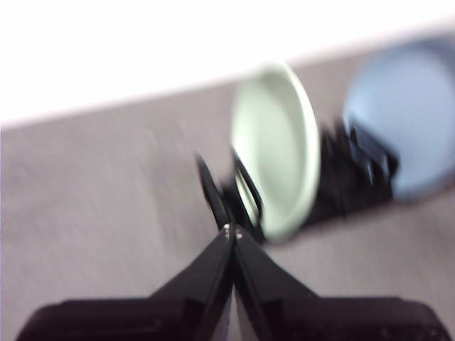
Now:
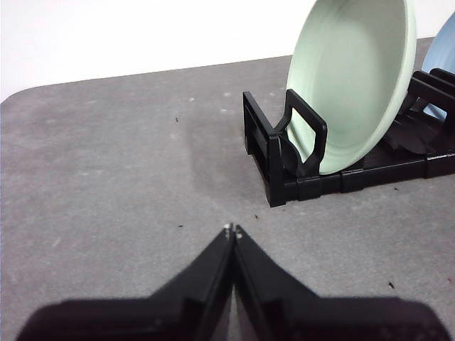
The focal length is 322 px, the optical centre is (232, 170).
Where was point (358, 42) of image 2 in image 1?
[280, 126]
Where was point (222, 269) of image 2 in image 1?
on the gripper
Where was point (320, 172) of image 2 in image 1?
[258, 230]
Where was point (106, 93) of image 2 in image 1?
[70, 135]
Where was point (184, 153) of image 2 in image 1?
[148, 206]
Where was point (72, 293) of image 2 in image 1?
out of view
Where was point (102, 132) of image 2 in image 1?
[72, 186]
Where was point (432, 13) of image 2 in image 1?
[365, 29]
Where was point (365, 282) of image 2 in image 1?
hidden
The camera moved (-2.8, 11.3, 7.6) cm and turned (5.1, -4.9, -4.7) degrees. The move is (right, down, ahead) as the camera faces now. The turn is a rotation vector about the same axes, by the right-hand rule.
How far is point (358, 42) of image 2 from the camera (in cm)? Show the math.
In image 1: (280, 126)
Lens distortion: small
With the camera's turn undone = (280, 126) rotated by (-5.1, 4.9, 4.7) degrees = (310, 160)
Disparity in y = 160 − 42 = 118 px
Pixels from centre = 160 − 170 = -10 px
Depth = (focal length × move down − pixels from centre × move ahead) ÷ disparity = (322 × 11.3 − (-10) × 7.6) ÷ 118 = (3638.6 − (-76)) ÷ 118 = 3714.6 ÷ 118 = 31.5 cm
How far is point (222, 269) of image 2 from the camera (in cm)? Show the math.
In image 1: it moves with the camera, so can't triangulate
Depth by eye ≈ 9.4 cm
